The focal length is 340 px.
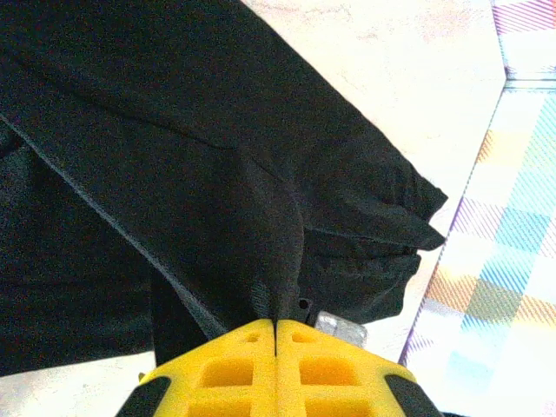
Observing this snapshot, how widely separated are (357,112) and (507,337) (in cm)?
65.4

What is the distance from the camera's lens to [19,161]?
0.173 m

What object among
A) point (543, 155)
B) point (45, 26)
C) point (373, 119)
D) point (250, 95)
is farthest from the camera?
point (543, 155)

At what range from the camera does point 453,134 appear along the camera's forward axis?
62.8 centimetres

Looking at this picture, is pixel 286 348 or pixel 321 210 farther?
pixel 321 210

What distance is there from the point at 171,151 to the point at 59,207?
7.1cm

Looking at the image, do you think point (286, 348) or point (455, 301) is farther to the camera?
point (455, 301)

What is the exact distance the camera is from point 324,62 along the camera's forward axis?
12.99 inches

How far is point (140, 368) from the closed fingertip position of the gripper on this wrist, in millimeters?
231

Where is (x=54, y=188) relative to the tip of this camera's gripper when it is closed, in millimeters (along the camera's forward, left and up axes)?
(95, 122, 47)

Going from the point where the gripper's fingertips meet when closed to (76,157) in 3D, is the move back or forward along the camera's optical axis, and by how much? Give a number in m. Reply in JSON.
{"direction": "forward", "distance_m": 0.086}

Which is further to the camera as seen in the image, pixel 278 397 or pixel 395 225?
pixel 395 225

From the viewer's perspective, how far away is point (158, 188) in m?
0.204

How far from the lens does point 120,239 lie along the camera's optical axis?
0.226 metres

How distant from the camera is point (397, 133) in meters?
0.473

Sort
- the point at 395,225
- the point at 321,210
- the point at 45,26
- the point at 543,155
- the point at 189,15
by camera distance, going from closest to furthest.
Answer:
1. the point at 45,26
2. the point at 189,15
3. the point at 321,210
4. the point at 395,225
5. the point at 543,155

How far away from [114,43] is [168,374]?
0.624 feet

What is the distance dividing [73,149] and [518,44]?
853 millimetres

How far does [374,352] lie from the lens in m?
0.642

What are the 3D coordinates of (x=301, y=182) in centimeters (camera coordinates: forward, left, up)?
(31.8, -2.6, 2.5)

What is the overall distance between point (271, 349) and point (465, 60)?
664mm

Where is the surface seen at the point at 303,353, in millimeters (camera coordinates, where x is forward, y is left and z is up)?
(71, -6, -30)

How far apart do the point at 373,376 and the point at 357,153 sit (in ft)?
1.122

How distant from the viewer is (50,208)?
0.625 ft

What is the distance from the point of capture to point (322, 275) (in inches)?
15.93

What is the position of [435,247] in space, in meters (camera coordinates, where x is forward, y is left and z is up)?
(0.608, -0.291, -0.067)

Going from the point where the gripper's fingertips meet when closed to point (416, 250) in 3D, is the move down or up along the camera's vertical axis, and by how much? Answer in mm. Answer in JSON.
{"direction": "down", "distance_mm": 38}
